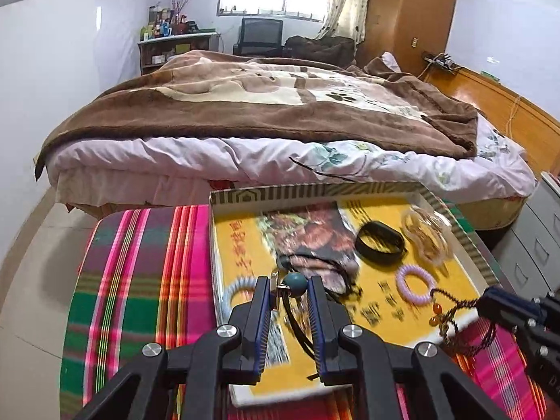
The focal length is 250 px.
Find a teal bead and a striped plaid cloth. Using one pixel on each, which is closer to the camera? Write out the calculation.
Teal bead: at (297, 281), depth ≈ 12.5 cm
Striped plaid cloth: at (144, 288), depth ≈ 21.4 cm
Compare the depths: 12.5 < 21.4
Closer: teal bead
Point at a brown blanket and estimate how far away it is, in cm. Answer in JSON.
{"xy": [203, 94], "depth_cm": 72.4}
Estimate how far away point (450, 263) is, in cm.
28.6
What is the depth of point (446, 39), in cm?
143.4
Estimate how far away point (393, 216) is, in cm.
34.1
